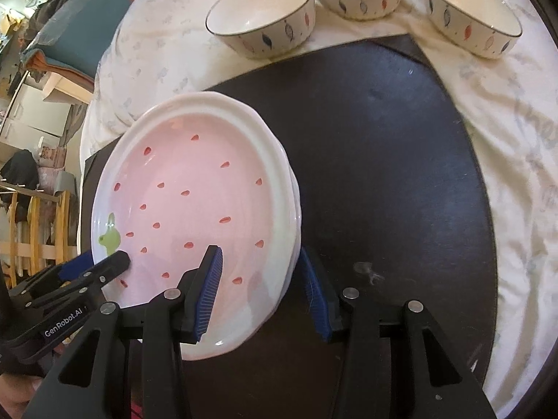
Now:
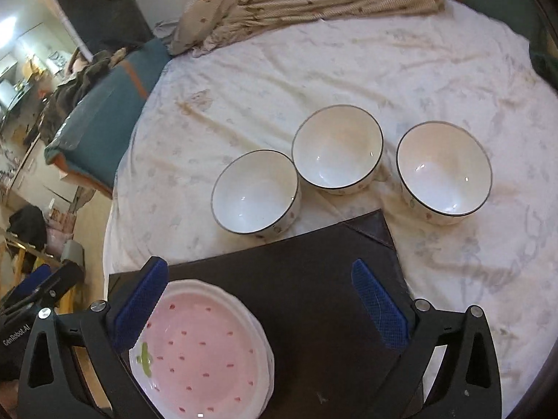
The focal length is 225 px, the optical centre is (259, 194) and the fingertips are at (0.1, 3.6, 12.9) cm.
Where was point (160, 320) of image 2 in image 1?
[131, 177]
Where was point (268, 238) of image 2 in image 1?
[276, 54]
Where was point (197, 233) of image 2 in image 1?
[186, 74]
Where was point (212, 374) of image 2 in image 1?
[198, 241]
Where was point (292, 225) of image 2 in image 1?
[305, 43]
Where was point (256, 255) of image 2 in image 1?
[261, 75]
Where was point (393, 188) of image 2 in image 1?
[420, 17]
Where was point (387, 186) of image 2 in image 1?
[413, 16]
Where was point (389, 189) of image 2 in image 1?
[415, 19]
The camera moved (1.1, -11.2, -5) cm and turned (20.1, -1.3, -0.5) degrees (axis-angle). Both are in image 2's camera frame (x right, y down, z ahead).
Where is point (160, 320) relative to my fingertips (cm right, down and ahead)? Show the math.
In image 1: (131, 177)
Lens distortion: too large to triangulate
Depth ≈ 22.9 cm
Right of the camera ≈ -12.5 cm
Down from the camera ≈ 15.8 cm
Offset = (right, down, depth) - fingertips = (-12.5, 15.8, 22.9) - (0.1, 3.6, 12.9) = (-12.6, 12.2, 10.0) cm
Between the fingers? no
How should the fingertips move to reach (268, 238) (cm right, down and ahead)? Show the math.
In image 1: (276, 54)
Lens distortion: too large to triangulate
Depth ≈ 25.6 cm
Right of the camera = (x - centre x) · depth / focal length = (268 - 259) · 25.6 / 225 = 1.0 cm
Down from the camera = (y - centre y) · depth / focal length = (238 - 194) · 25.6 / 225 = 5.0 cm
Offset = (right, down, depth) - fingertips = (1.0, 5.0, 25.6) - (0.1, 3.6, 12.9) = (0.9, 1.4, 12.7) cm
Between the fingers? no
